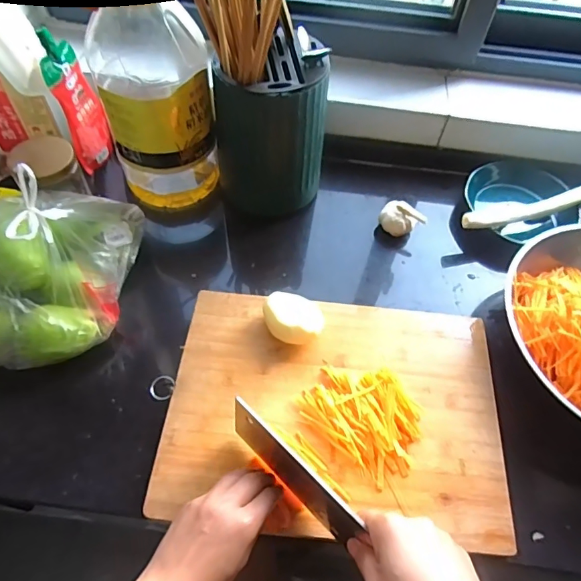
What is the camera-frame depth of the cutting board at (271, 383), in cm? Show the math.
Edge pixels: (157, 443), (508, 481)
Actual span across the line of sight ≈ 39.9 cm
Apparent span = √((508 − 157)² + (481 − 443)²) = 353 px
Focal length ≈ 460 px
Depth = focal length × actual span / apparent span = 460 × 39.9 / 353 = 52.0 cm
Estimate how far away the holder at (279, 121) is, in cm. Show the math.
Edge pixels: (279, 26), (278, 217)
Actual span across the line of sight ≈ 26.3 cm
Apparent span = √((279 − 278)² + (217 − 26)²) = 191 px
Depth = focal length × actual span / apparent span = 460 × 26.3 / 191 = 63.3 cm
